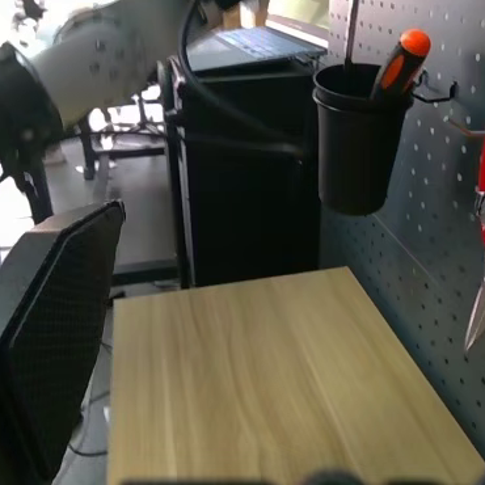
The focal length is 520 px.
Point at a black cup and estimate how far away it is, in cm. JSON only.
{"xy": [355, 136], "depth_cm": 40.2}
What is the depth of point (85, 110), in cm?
28.0
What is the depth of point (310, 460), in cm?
40.0
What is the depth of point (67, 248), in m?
0.08
